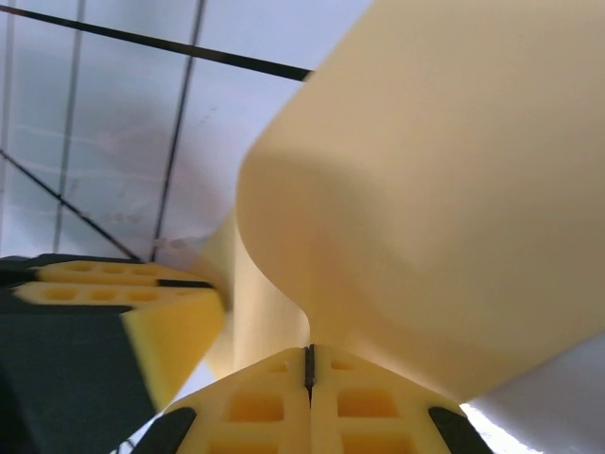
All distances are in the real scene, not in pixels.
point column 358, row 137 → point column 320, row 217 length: 2.7 cm
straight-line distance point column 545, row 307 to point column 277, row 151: 9.0 cm
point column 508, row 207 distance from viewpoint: 9.0 cm
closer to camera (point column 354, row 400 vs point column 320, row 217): point column 354, row 400
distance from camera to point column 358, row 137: 11.1 cm
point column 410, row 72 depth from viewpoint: 10.0 cm
